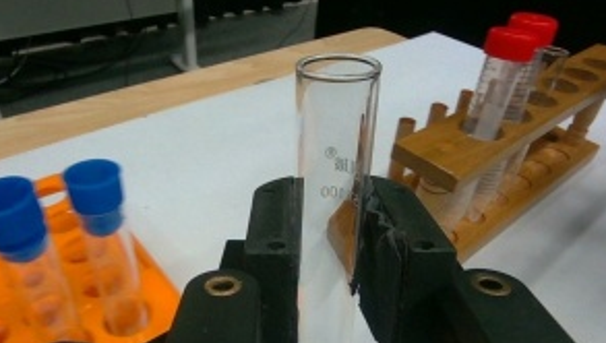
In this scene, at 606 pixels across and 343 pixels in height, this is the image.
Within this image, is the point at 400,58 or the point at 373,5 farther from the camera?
the point at 373,5

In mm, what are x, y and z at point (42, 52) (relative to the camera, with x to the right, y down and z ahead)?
(-1119, -510, 1916)

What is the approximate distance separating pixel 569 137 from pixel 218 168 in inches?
10.87

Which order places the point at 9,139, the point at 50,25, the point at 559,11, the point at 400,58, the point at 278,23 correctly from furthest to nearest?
the point at 278,23, the point at 50,25, the point at 559,11, the point at 400,58, the point at 9,139

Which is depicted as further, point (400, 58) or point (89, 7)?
point (89, 7)

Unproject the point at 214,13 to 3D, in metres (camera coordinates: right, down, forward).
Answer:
(-0.454, -0.801, 2.320)

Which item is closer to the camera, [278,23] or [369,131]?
[369,131]

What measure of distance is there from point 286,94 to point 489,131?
9.46 inches

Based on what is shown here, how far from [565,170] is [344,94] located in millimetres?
321

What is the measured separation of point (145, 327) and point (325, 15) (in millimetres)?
1472

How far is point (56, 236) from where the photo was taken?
0.20 metres

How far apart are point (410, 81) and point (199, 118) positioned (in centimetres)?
22.5

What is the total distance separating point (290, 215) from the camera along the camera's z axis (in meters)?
0.09

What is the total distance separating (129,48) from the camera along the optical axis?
2025 millimetres

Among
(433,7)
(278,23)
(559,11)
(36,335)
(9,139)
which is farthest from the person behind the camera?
(278,23)

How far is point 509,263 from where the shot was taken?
27.3 centimetres

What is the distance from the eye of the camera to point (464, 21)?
1093 mm

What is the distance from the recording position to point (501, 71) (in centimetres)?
20.7

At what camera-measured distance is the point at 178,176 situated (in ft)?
1.03

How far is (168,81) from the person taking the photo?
1.571 ft

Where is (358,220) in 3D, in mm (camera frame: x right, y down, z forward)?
(10, 9, 84)

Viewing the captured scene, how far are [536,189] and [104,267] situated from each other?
282mm

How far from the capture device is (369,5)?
1339 millimetres
